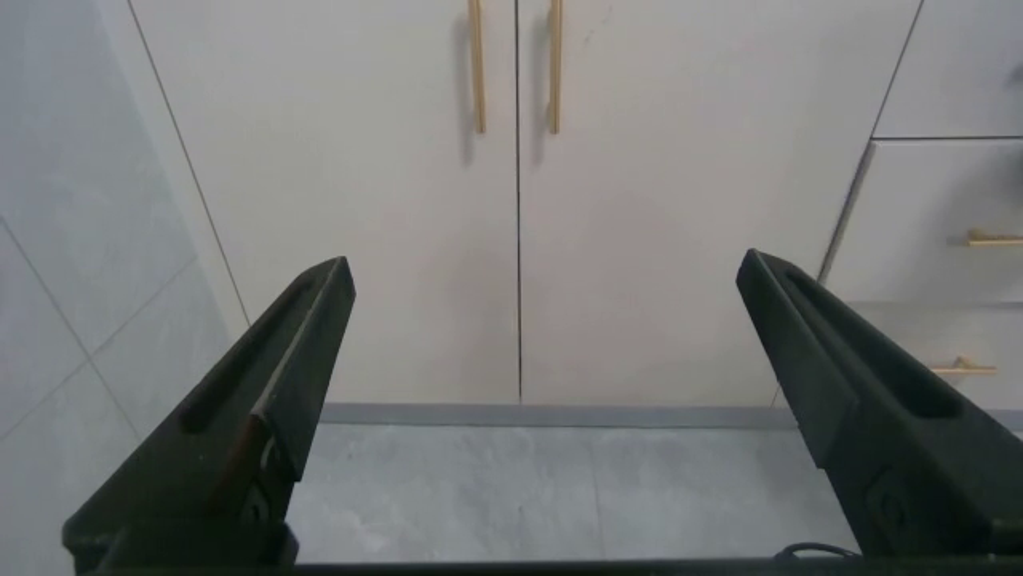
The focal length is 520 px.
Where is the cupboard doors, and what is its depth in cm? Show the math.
Pixel: (640, 192)
Edge pixels: (521, 203), (839, 203)
Size in pixels = 839 - 521 = 318 px
Real size: about 39.9 cm
Distance from the camera = focal length * real size / size in pixels = 520 * 39.9 / 318 = 65.2 cm
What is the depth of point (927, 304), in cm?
74.2
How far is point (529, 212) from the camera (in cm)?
67.0
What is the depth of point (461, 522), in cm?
87.3
